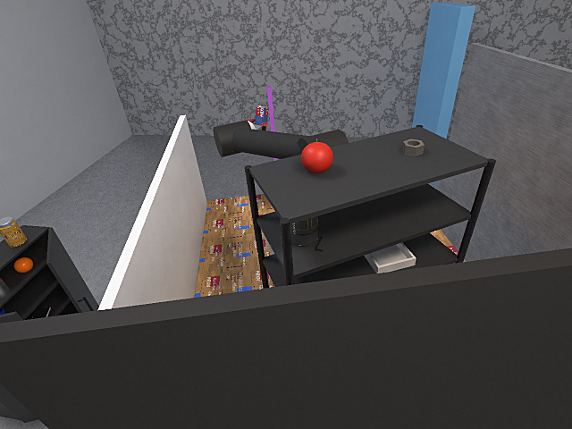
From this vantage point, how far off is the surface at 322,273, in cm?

83

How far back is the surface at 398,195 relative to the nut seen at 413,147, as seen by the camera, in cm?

13

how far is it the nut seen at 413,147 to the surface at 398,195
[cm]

16

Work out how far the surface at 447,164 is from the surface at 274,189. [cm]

35

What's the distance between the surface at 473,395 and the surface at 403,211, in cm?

44

